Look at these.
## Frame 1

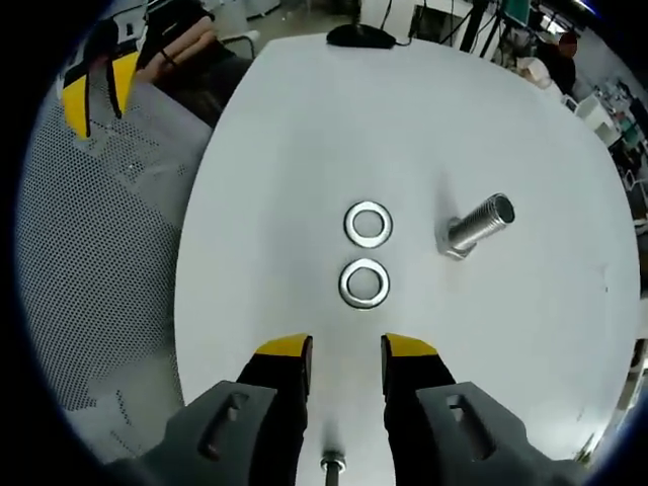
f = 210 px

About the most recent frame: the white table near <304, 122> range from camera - 7.6 inches.
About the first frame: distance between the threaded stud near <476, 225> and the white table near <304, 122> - 7.2 inches.
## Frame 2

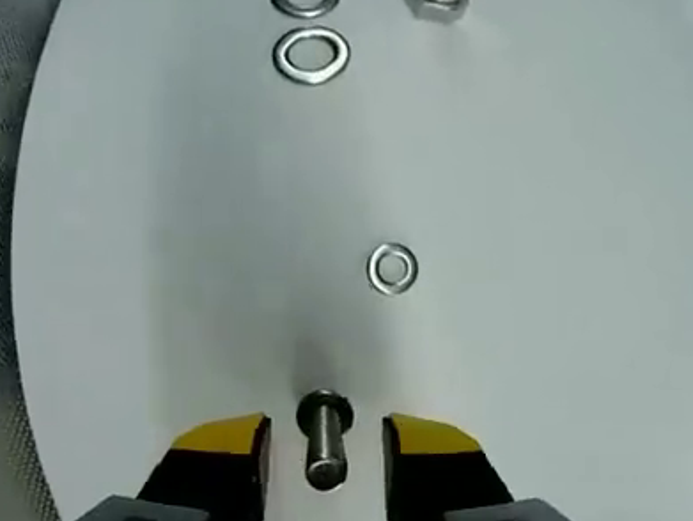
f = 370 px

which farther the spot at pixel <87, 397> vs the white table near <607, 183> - The white table near <607, 183>.
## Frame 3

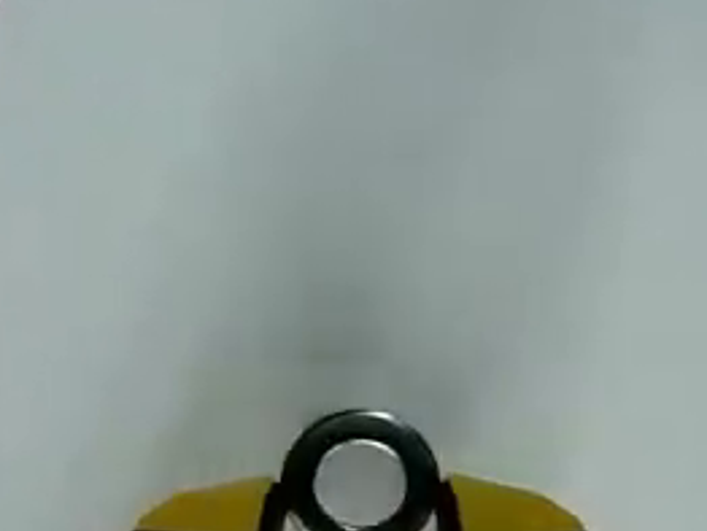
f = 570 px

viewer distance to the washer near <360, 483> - 5.6 inches.
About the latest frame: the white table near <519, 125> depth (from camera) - 6.3 inches.
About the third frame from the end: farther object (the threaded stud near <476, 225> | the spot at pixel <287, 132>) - The spot at pixel <287, 132>.
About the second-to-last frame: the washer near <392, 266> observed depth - 5.7 inches.
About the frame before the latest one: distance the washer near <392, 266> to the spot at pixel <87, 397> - 5.7 inches.
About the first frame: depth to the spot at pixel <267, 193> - 6.7 inches.
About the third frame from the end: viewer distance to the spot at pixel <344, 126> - 7.4 inches.
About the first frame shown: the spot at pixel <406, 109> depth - 7.7 inches.
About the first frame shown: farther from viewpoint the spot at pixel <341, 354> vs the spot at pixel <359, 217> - The spot at pixel <359, 217>.
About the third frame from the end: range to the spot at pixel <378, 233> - 6.3 inches.
